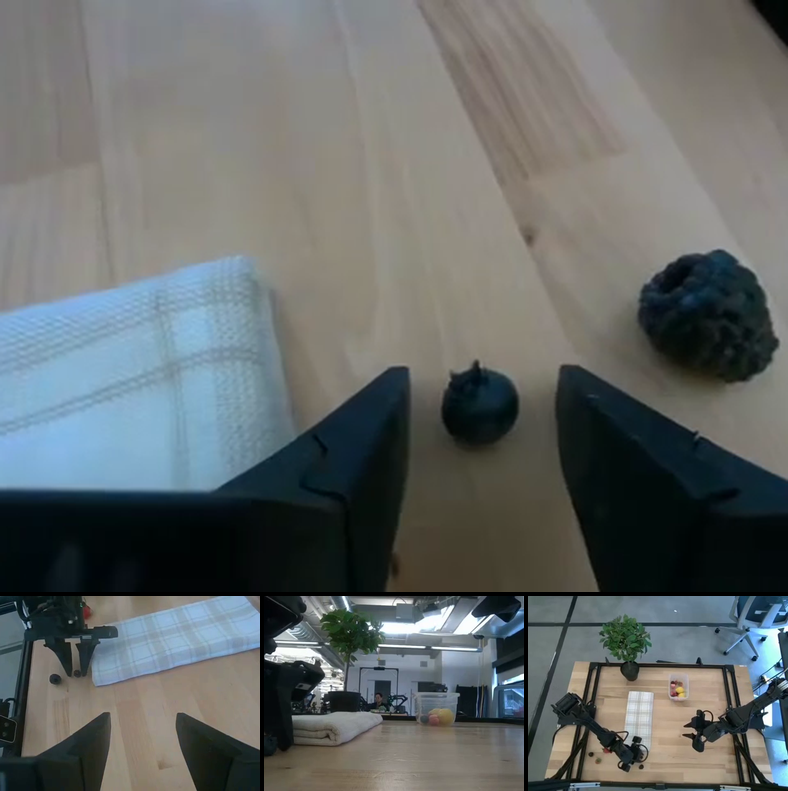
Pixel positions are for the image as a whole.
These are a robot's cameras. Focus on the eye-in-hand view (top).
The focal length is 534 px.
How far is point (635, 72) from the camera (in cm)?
14.5
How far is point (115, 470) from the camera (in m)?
0.090
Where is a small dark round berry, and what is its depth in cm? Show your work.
Location: (480, 404)
Endpoints: (446, 390), (514, 424)
Apparent size = sqrt((514 - 446)**2 + (424 - 390)**2) = 76 px
Real size ~ 1.5 cm
Distance = focal length * real size / apparent size = 534 * 1.5 / 76 = 10.5 cm
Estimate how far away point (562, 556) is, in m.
0.100
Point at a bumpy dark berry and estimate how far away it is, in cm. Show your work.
Location: (710, 313)
Endpoints: (673, 262), (747, 379)
Apparent size = sqrt((747 - 673)**2 + (379 - 262)**2) = 138 px
Real size ~ 2.8 cm
Distance = focal length * real size / apparent size = 534 * 2.8 / 138 = 10.8 cm
